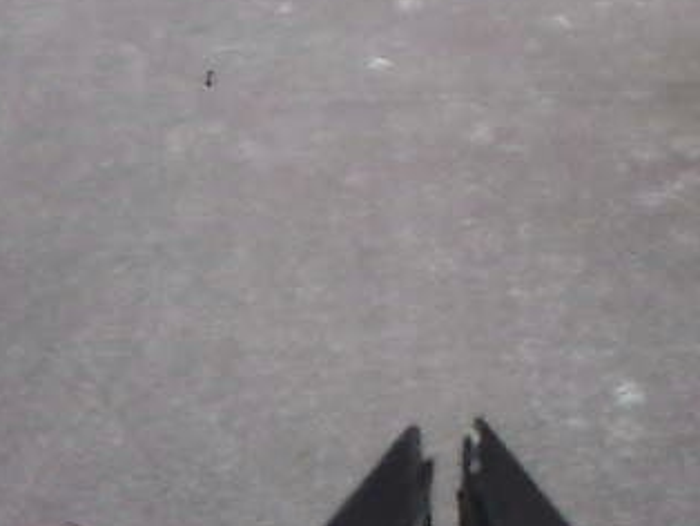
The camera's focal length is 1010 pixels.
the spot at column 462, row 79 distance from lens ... 45.3 centimetres
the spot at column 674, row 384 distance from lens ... 28.9 centimetres
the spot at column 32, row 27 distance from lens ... 51.3 centimetres
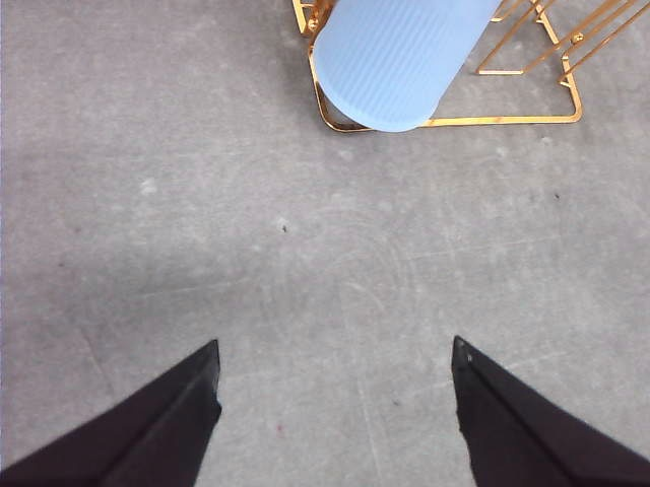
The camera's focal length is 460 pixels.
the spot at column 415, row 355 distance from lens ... 28.6 centimetres
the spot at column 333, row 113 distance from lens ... 31.9 centimetres
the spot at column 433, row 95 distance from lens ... 26.3 centimetres
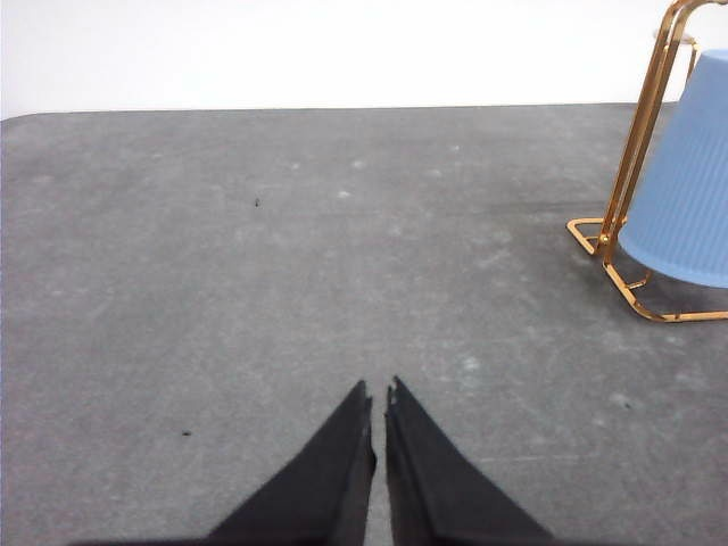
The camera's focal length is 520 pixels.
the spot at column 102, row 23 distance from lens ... 61.4 centimetres
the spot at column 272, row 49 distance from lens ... 64.4 centimetres
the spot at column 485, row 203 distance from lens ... 46.0 centimetres
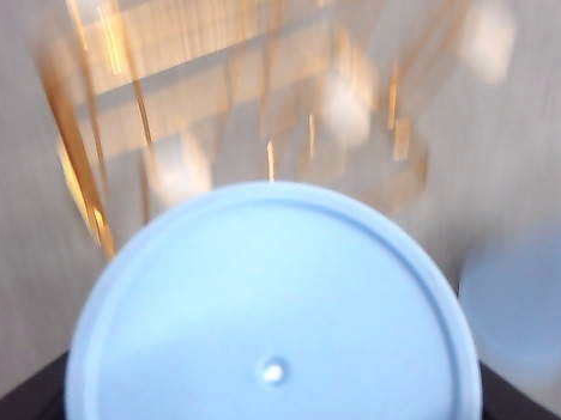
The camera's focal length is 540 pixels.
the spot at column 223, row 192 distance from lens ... 8.3 centimetres
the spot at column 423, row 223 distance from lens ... 39.5 centimetres
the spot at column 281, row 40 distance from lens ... 43.6 centimetres
